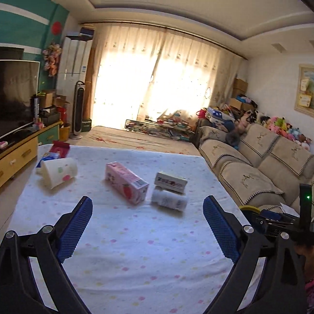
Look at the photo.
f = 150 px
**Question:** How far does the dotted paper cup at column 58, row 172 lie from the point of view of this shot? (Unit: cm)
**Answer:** 28.4 cm

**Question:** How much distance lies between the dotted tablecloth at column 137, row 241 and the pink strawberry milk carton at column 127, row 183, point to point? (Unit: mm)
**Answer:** 133 mm

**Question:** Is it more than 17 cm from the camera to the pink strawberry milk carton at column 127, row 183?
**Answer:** yes

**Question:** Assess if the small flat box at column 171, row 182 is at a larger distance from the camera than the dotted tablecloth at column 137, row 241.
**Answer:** yes

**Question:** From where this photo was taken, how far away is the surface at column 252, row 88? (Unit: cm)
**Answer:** 224.7 cm

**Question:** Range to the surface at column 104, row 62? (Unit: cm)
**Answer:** 227.5 cm

